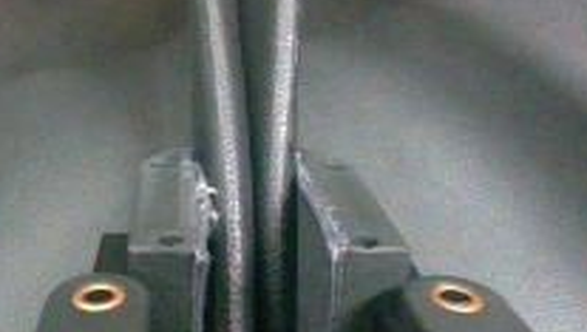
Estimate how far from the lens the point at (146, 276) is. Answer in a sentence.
The point at (146, 276) is at a depth of 0.073 meters.
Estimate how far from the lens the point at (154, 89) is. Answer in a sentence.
The point at (154, 89) is at a depth of 0.136 meters.
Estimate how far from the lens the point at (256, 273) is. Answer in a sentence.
The point at (256, 273) is at a depth of 0.092 meters.
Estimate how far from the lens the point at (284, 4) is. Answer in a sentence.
The point at (284, 4) is at a depth of 0.104 meters.
